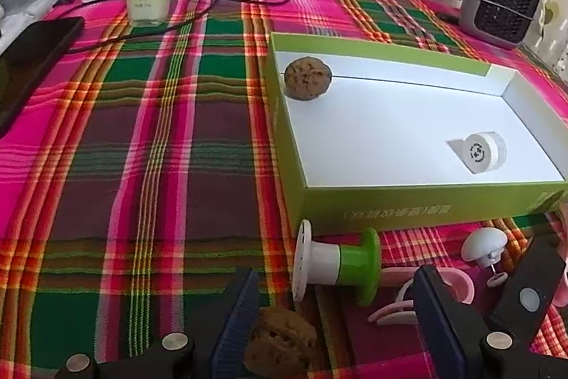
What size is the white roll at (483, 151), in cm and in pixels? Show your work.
Actual span: about 2.5 cm
Opposite edges: (478, 132), (488, 169)
Span in the image = sqrt((488 - 478)^2 + (169 - 132)^2) = 38 px
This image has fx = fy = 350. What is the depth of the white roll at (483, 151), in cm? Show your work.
Distance from the camera = focal length * actual span / span in the image = 350 * 2.5 / 38 = 23.0 cm
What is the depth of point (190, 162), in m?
0.179
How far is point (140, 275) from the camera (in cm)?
13.1
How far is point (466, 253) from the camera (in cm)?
16.8
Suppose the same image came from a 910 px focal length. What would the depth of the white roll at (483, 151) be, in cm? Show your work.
Distance from the camera = focal length * actual span / span in the image = 910 * 2.5 / 38 = 59.9 cm
